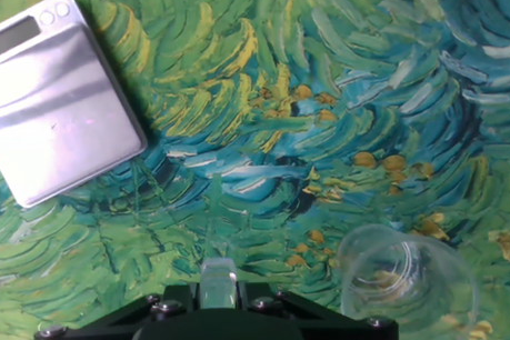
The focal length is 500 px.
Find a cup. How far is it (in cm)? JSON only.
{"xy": [408, 279], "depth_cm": 36.8}
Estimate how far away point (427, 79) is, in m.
0.360
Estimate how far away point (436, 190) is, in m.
0.365
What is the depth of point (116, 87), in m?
0.361
